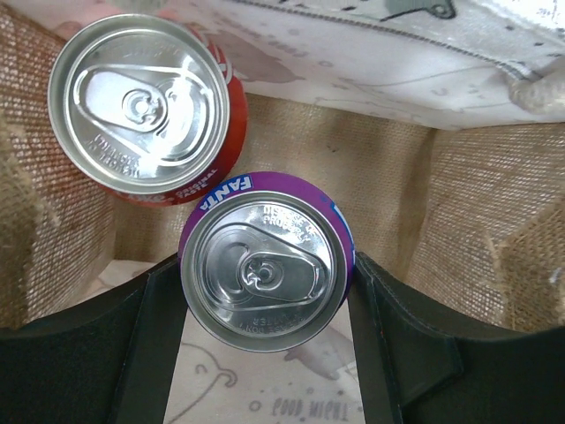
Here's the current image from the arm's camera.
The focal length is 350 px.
Question: Farther one, pixel x=335, y=117 or pixel x=173, y=279?
Answer: pixel x=335, y=117

Question: What distance separates pixel x=111, y=202 from the camera?
Answer: 19.4 cm

Question: Which is more close to camera, pixel x=466, y=175 or pixel x=504, y=176?
Answer: pixel x=504, y=176

Question: For this image, determine the depth of pixel x=257, y=321.
Answer: 11.5 cm

Question: What depth would a depth sensor at the camera report for pixel x=123, y=37?
Answer: 10.2 cm

